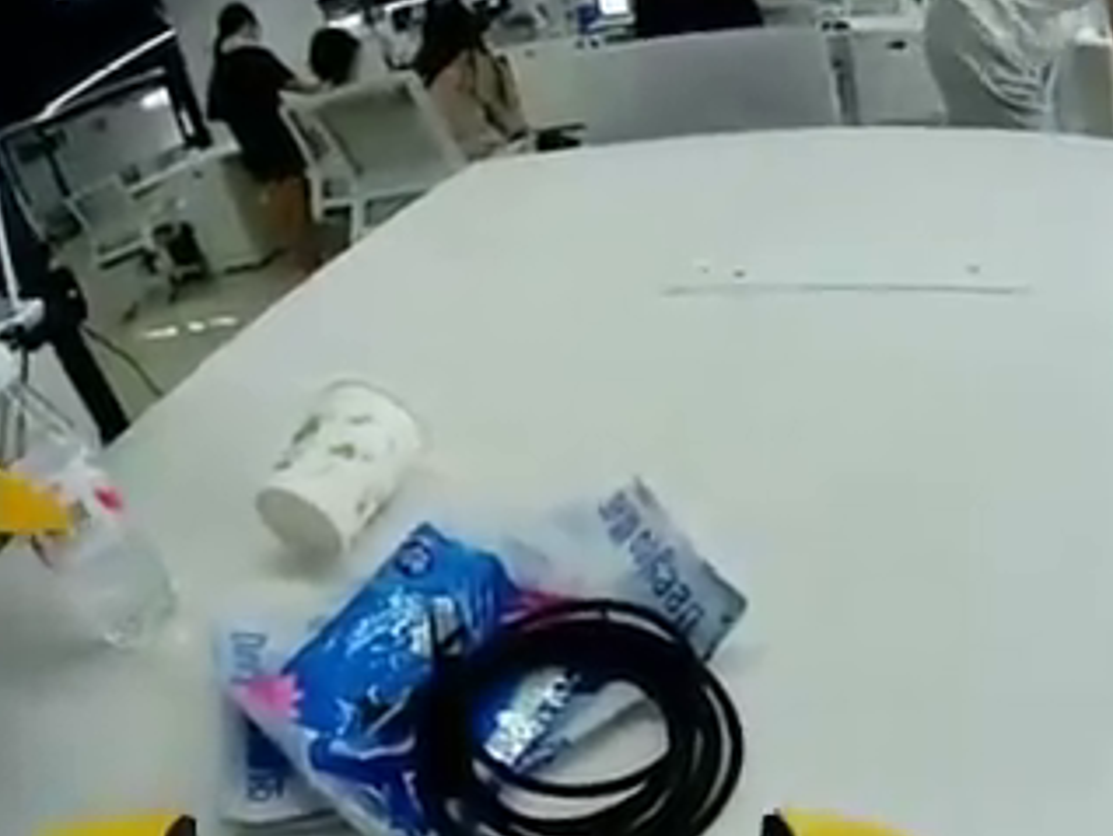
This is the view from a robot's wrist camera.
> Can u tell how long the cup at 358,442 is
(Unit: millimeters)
I'd guess 96 millimeters.
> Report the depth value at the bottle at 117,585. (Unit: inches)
The camera is 13.6 inches from the bottle at 117,585.
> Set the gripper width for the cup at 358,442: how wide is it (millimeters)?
59 millimeters
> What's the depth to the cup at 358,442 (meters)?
I'd say 0.383 meters.
